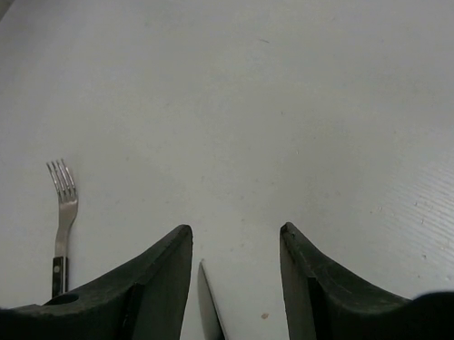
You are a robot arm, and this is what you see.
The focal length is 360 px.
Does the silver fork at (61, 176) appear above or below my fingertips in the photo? Above
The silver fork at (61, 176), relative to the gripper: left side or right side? Left
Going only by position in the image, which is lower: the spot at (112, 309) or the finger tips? The spot at (112, 309)
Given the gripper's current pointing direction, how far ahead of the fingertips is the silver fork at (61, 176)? 0.173 m
